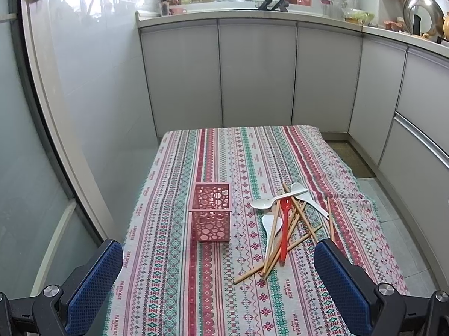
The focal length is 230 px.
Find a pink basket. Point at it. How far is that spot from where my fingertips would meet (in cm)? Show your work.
Where the fingertips would meet: pixel (219, 235), depth ≈ 13.1 cm
Pink basket: pixel (211, 199), depth ≈ 48.7 cm
Forward = object depth - fingertip depth = 48.7 - 13.1 = 35.6 cm
Right of the fingertips ≈ -1.8 cm
Down from the fingertips ≈ 1.5 cm
Distance = √(forward² + right² + down²) = √(35.6² + (-1.8)² + 1.5²) = 35.7 cm
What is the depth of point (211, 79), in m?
1.156
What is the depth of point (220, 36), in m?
1.013
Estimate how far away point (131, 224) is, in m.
0.509
